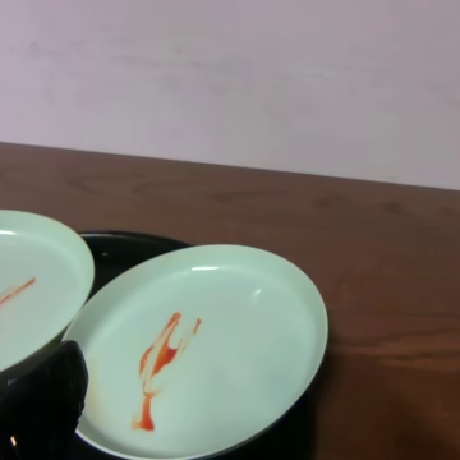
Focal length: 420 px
1. What side-to-side motion aligns the claw with the plate at pixel (199,332), in centimeters? No need to be exact.
6 left
2. would 7 centimetres of forward travel leave the gripper short of the plate at pixel (199,332)
(Y/N)
Y.
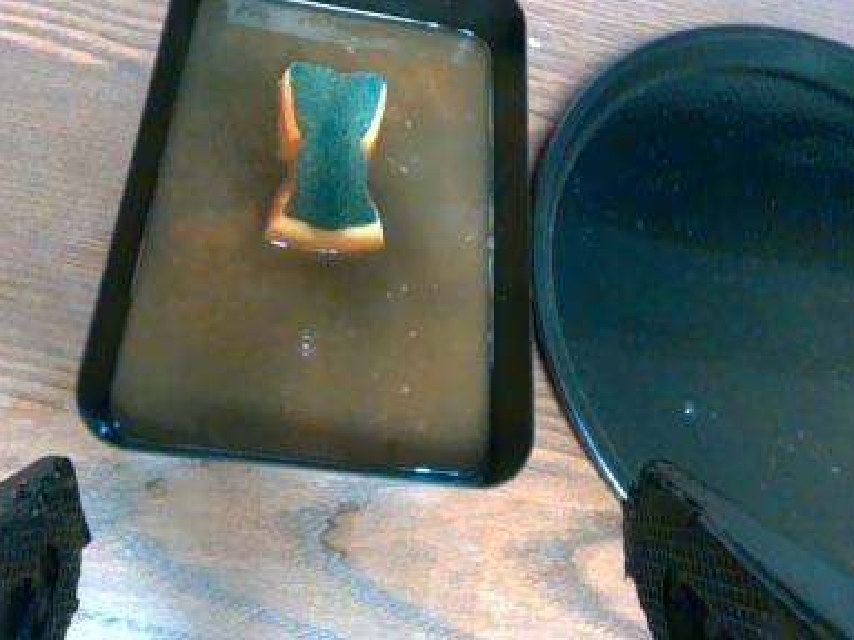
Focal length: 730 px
3. would 10 centimetres of forward travel leave the gripper short of the small tray at pixel (348,394)
(Y/N)
Y.
